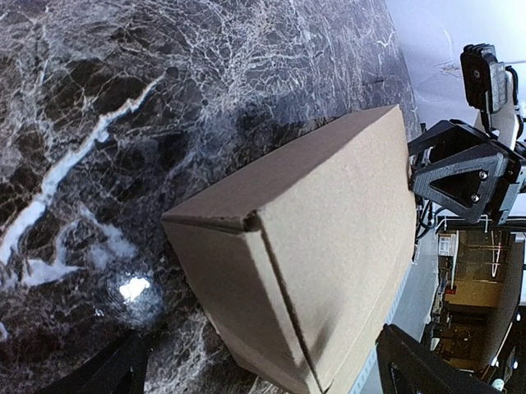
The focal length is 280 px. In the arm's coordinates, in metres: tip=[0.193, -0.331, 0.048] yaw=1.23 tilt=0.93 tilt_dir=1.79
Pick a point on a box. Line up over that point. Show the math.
Box: pixel (292, 248)
Going straight down, the gripper lands at: (262, 347)
Offset right in the image ≈ -0.002 m
Offset up in the image ≈ 0.039 m
Image right, in the arm's axes = (cos(yaw), sin(yaw)) = (cos(1.23), sin(1.23)) = (0.334, 0.942)
Image up, in the arm's axes = (-sin(yaw), cos(yaw)) = (-0.942, 0.334)
Move = offset right * image right + offset up * image up = -0.002 * (0.334, 0.942) + 0.039 * (-0.942, 0.334) = (-0.037, 0.011) m
Target = tip + move = (0.193, -0.331) + (-0.037, 0.011) = (0.156, -0.320) m
Length of the move = sqrt((-0.037)^2 + 0.011^2) = 0.039 m
Lined up already (within 0.02 m)? 0.039 >= 0.02, so no
